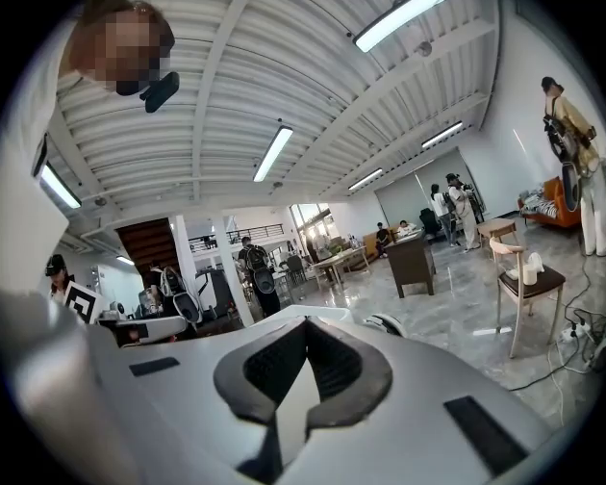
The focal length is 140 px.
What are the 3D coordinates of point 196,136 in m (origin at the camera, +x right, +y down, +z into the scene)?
(-1.314, -1.307, 1.330)

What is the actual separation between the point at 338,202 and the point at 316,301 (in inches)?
144.11

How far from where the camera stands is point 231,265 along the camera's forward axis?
2773 millimetres

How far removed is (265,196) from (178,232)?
7.210 feet

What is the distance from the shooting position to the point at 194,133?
4.237ft

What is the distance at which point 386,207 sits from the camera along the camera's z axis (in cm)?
438.8

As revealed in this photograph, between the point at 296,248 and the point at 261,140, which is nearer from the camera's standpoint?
the point at 261,140

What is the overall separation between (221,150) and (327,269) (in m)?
3.428

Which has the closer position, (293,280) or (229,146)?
(229,146)

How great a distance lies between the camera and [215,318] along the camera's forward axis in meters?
2.486

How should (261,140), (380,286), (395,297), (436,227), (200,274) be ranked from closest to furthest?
(395,297) < (261,140) < (380,286) < (200,274) < (436,227)

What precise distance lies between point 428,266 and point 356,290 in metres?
1.566

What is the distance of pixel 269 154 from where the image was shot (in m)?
1.933

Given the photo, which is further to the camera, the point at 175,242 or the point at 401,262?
the point at 175,242

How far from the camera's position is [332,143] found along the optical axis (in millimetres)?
2562

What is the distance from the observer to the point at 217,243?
2.728 metres

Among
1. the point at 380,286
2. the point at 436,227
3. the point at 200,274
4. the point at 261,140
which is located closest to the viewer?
the point at 261,140

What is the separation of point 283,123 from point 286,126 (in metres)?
0.358

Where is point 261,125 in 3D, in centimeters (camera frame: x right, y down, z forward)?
(-60.1, -165.8, 170.7)

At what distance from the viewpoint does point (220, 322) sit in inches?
90.88

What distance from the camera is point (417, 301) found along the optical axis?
1.400 meters

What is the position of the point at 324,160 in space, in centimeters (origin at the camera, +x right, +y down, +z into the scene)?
(48.8, -188.5, 305.3)

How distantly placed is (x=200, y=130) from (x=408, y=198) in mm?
5293
